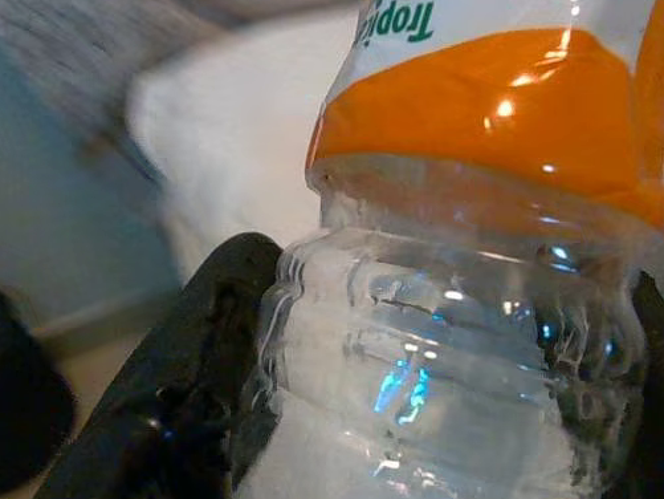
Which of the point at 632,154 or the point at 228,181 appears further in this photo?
the point at 228,181

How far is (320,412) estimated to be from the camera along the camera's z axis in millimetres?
69

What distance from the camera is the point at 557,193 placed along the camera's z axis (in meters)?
0.059

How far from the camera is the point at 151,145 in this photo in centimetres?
49.9

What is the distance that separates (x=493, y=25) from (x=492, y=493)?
0.183ft

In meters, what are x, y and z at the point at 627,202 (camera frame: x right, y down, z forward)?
(0.035, -0.005, 0.060)

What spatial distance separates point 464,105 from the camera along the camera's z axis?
6.1cm

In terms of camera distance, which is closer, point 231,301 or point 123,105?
point 231,301

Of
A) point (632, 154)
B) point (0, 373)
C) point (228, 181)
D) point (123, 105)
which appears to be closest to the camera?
point (632, 154)

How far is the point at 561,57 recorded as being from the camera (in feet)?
0.196

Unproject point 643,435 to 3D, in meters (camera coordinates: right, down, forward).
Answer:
(0.039, 0.023, 0.066)

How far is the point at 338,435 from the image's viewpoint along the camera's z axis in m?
0.067

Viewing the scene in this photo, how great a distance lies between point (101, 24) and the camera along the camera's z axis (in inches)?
19.12

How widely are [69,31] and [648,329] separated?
532 mm

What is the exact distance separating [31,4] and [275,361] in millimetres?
510

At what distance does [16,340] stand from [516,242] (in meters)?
0.966

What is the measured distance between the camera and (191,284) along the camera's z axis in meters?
0.078

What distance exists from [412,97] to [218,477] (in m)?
0.051

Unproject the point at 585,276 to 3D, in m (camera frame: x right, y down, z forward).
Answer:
(0.031, 0.003, 0.065)

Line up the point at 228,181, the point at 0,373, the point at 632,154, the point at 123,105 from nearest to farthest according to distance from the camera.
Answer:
the point at 632,154, the point at 228,181, the point at 123,105, the point at 0,373

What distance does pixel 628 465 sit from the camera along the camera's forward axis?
0.222 feet

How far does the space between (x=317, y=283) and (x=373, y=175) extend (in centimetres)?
1.6

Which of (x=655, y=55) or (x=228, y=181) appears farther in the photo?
(x=228, y=181)
